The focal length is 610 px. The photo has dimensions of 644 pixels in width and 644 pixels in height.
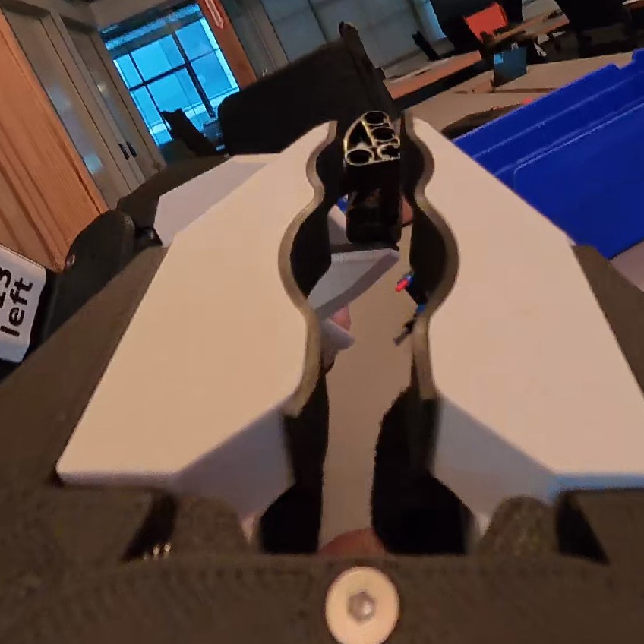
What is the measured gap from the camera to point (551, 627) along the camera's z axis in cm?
5.4

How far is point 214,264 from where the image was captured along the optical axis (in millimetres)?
92

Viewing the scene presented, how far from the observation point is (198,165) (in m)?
0.219

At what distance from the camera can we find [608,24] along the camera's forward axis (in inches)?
94.20

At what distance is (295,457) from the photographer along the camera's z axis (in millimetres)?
79

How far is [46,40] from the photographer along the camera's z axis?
4.721 meters

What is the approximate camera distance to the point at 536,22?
173.78 inches

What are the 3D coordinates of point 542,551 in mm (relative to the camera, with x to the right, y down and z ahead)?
(21, 20, 61)

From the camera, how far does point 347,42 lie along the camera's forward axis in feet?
3.681

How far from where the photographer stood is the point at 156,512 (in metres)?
0.068
